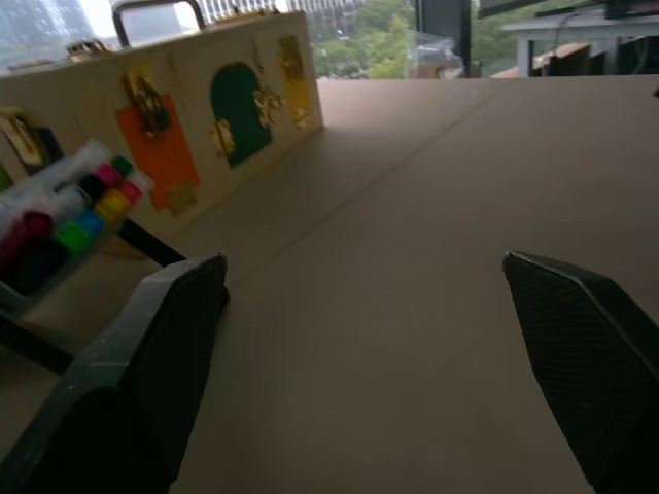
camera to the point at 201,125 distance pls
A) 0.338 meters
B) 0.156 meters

A

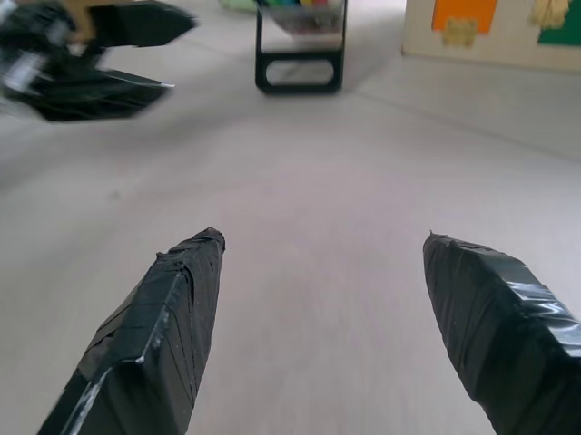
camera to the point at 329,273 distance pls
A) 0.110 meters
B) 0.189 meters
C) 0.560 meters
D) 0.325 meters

B

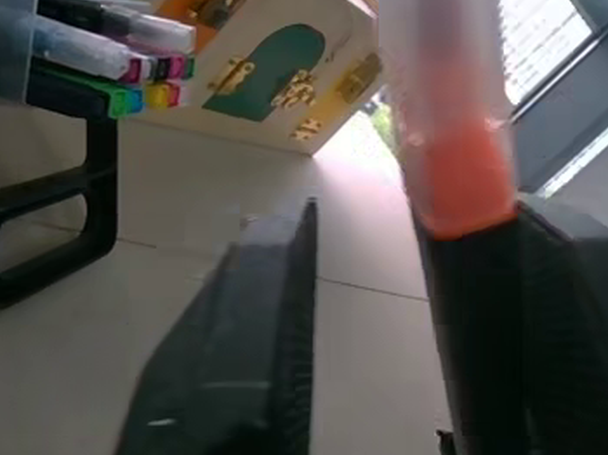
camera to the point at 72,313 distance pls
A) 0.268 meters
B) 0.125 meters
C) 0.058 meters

A

